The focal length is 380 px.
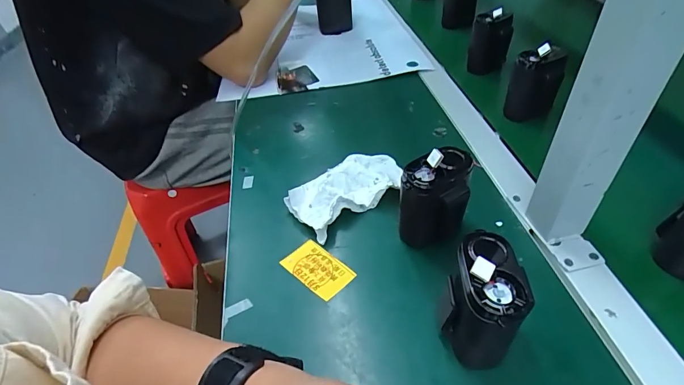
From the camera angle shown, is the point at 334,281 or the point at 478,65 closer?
the point at 334,281

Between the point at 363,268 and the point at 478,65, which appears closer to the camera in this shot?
the point at 363,268

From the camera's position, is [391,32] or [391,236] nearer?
[391,236]

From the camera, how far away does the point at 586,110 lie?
283 mm

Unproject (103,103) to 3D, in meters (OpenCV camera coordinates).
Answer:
(-0.438, -0.164, 0.701)

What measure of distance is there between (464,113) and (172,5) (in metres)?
0.508

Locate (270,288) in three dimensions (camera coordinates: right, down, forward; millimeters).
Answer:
(-66, 87, 348)

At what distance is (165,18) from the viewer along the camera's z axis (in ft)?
1.853

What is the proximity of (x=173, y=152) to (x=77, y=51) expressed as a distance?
227mm

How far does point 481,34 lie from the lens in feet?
1.881

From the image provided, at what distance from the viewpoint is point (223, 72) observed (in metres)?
0.599

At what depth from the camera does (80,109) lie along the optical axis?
71.5 cm

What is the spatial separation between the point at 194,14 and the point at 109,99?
29.8 cm

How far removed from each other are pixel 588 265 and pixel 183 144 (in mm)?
699

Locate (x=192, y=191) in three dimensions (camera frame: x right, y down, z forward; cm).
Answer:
(-34.1, -0.3, 87.0)

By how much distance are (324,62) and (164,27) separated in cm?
25.9

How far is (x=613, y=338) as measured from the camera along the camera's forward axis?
298 mm

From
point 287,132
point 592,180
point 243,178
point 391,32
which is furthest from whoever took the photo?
point 391,32

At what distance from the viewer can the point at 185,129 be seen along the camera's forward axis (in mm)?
749

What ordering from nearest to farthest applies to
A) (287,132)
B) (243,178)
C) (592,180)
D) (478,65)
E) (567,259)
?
(592,180) → (567,259) → (243,178) → (287,132) → (478,65)

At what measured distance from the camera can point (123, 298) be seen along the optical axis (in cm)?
29.8

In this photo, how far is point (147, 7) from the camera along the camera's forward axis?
22.61 inches

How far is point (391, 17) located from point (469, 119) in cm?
26.7
